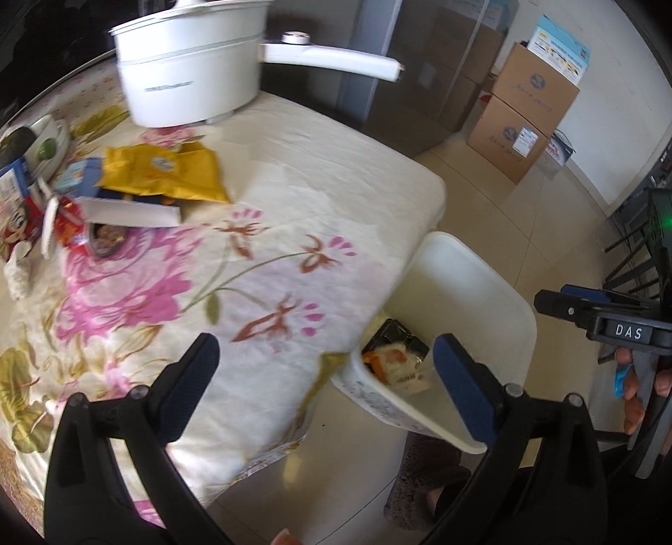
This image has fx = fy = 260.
between the white pot near 188,69 and the small round can near 104,238 which is further from camera
Format: JSON
Answer:
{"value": "white pot"}
Say whether the yellow bag near 163,171 is located less than 28 cm from the camera that shot this. Format: JSON
Answer:
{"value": true}
Which is at a greater distance from the camera, the spot at 220,241 or the spot at 322,162? Format: JSON
Answer:
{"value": "spot at 322,162"}
In terms of depth, which comes first from the camera: the spot at 324,290 or the table near 319,175? Format: JSON
Answer:
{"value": "spot at 324,290"}
What's the camera depth reading for the spot at 303,206 (cm)? Round it. Format: JSON
Answer:
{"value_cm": 24}
How far is the spot at 380,257 from me, looking through this camera (cm)? Round it. Format: JSON
Answer:
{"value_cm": 22}
Out of the spot at 470,68 and the spot at 494,370, which is closer in? Format: JSON
Answer:
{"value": "spot at 494,370"}
Judging from the image, how far is the spot at 494,370 from the yellow bag near 163,171 (cm)? Round it. Format: JSON
Answer:
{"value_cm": 48}
